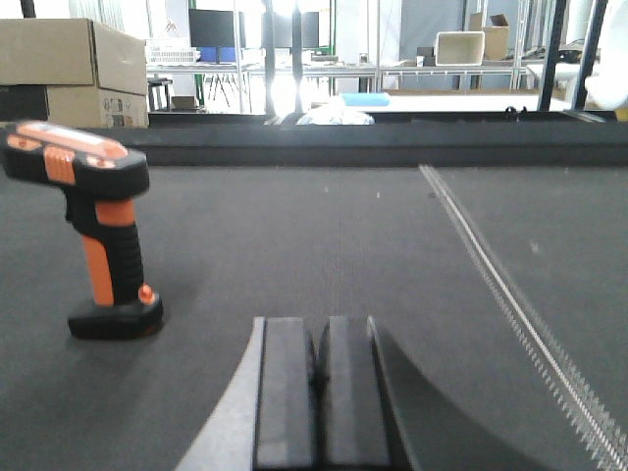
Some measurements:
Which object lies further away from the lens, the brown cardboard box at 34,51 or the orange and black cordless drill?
The brown cardboard box.

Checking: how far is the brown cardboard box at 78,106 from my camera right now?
Approx. 103.5cm.

